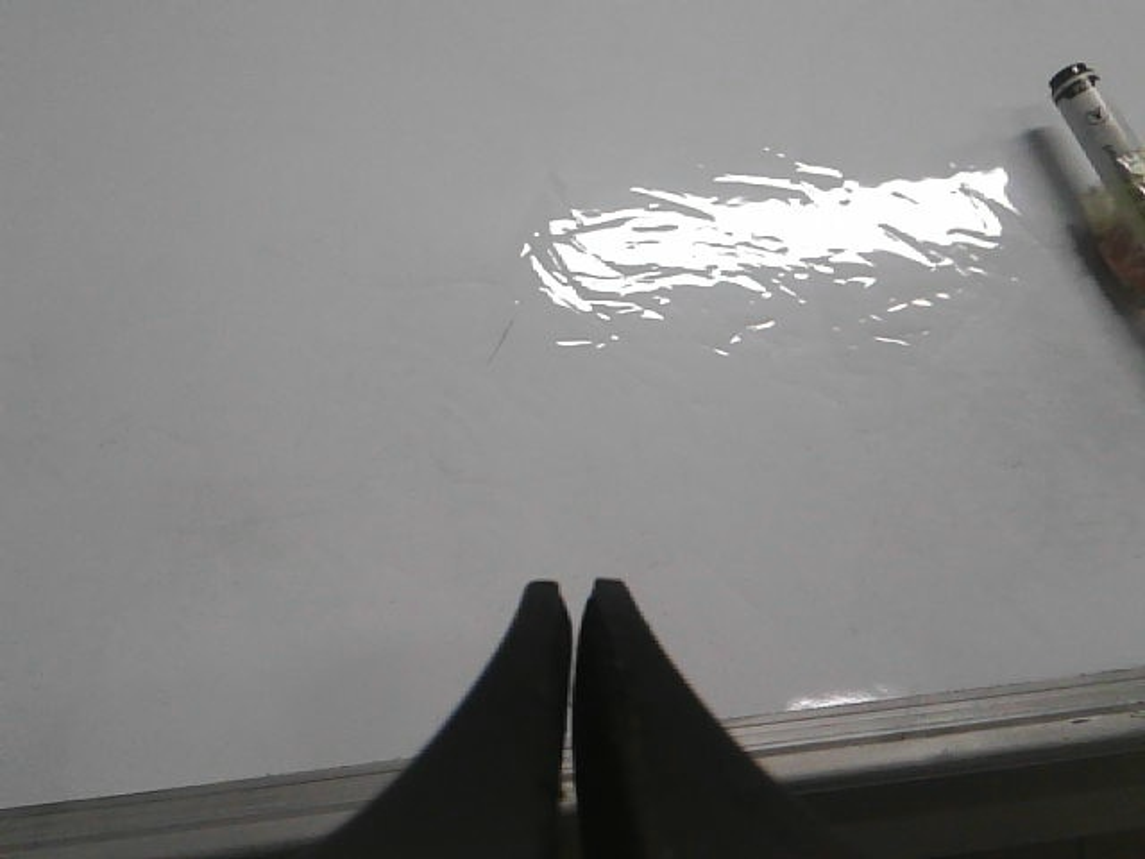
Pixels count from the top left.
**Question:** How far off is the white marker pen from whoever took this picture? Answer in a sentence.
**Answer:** The depth of the white marker pen is 29.6 cm.

